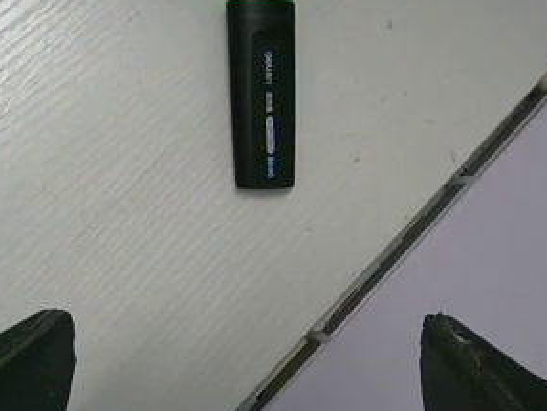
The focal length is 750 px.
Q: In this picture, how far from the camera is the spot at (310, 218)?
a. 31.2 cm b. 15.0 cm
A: a. 31.2 cm
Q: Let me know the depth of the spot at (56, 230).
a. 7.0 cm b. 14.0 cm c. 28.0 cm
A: c. 28.0 cm
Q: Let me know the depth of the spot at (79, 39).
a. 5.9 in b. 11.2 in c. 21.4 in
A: b. 11.2 in
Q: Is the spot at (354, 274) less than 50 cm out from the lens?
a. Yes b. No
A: a. Yes
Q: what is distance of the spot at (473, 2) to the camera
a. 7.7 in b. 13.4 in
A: b. 13.4 in
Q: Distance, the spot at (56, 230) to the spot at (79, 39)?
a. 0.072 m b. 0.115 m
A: a. 0.072 m
